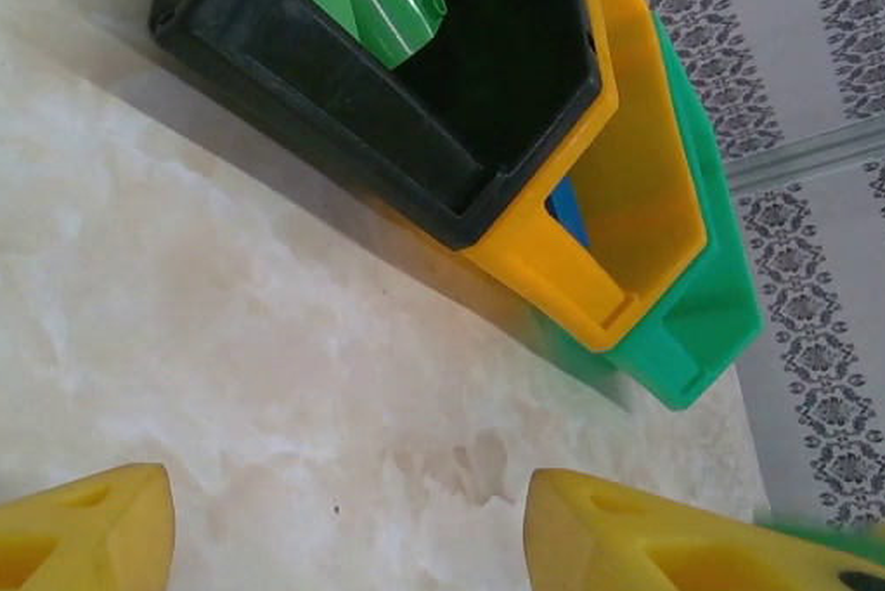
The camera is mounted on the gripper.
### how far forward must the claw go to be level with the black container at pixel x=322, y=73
97 millimeters.

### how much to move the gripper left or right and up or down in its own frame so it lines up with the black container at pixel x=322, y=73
Left: 7 millimeters and up: 38 millimeters.

